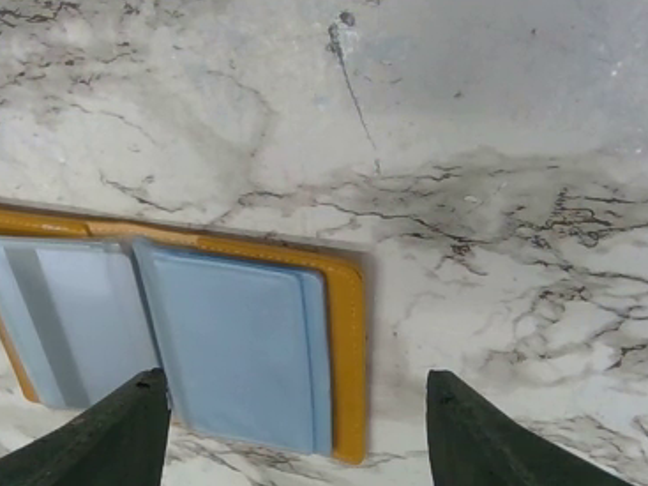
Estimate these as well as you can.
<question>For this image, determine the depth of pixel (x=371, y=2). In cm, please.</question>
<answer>The z-distance from the camera to pixel (x=371, y=2) is 18.1 centimetres.</answer>
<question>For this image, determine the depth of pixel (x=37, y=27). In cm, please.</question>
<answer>The z-distance from the camera to pixel (x=37, y=27) is 21.2 centimetres.</answer>
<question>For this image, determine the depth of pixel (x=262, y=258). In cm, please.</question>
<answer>The z-distance from the camera to pixel (x=262, y=258) is 23.0 centimetres.</answer>
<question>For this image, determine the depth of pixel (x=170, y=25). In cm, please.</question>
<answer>The z-distance from the camera to pixel (x=170, y=25) is 20.0 centimetres.</answer>
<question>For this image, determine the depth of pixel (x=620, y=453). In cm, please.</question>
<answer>The z-distance from the camera to pixel (x=620, y=453) is 24.4 centimetres.</answer>
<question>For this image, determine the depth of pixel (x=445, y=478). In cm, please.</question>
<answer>The z-distance from the camera to pixel (x=445, y=478) is 11.8 centimetres.</answer>
